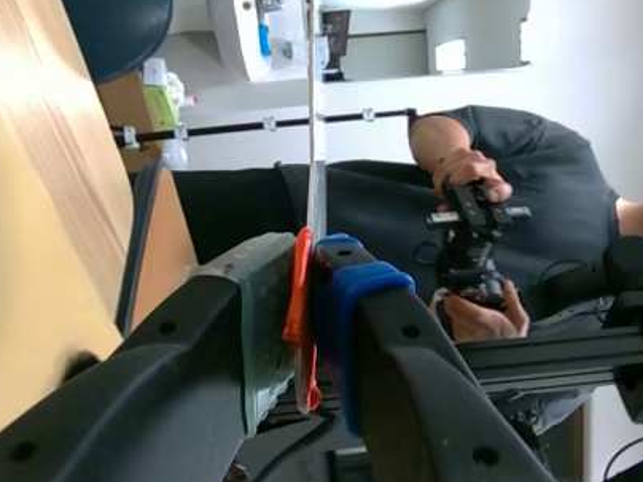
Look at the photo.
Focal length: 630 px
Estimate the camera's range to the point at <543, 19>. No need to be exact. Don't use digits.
ninety-eight inches
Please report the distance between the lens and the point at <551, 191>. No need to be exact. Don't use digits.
forty-two inches
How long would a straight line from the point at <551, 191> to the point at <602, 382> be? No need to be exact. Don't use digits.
fourteen inches
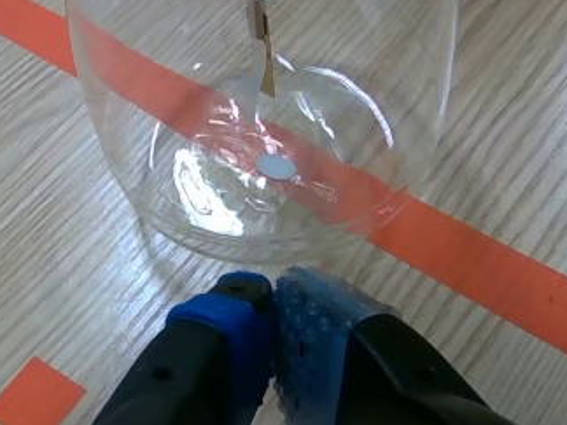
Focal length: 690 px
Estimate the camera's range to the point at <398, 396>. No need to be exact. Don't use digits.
three inches
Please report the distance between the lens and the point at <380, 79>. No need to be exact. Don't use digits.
nine inches
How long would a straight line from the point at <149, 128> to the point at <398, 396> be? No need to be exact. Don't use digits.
six inches
